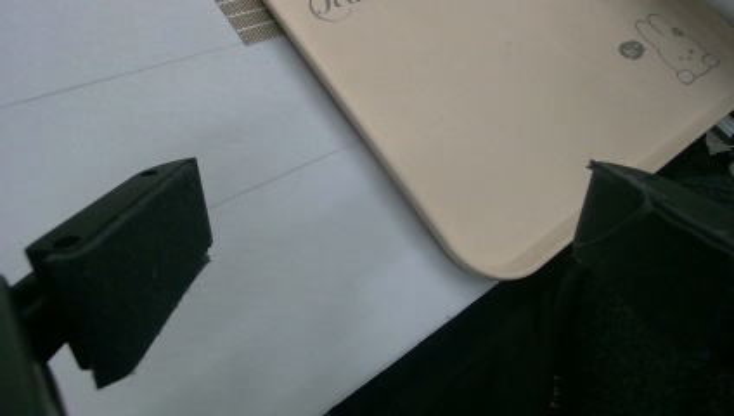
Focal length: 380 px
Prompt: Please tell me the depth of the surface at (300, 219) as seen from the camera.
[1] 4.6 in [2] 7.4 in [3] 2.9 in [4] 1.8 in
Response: 2

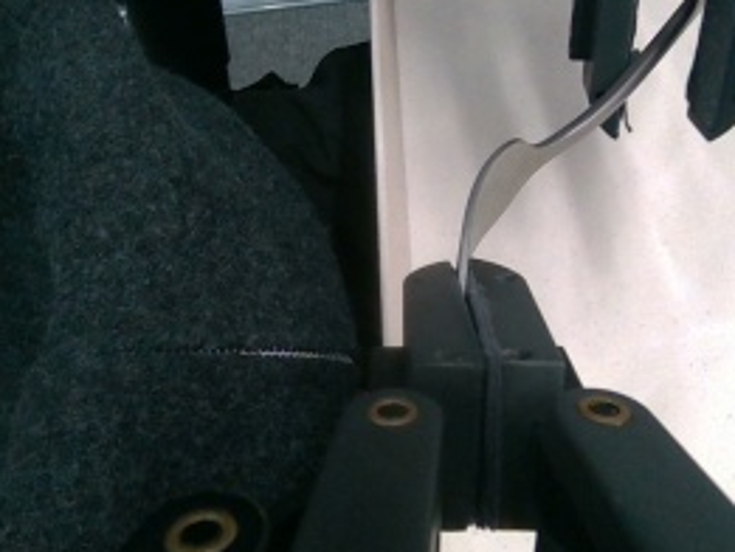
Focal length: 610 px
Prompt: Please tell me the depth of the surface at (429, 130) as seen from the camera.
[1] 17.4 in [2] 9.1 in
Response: 2

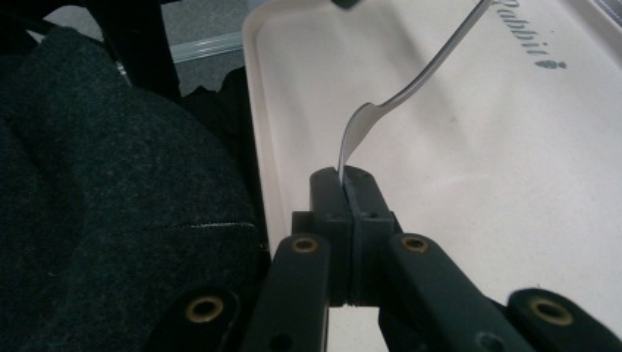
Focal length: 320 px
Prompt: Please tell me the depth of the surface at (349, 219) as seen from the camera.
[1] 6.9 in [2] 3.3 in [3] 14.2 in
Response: 2

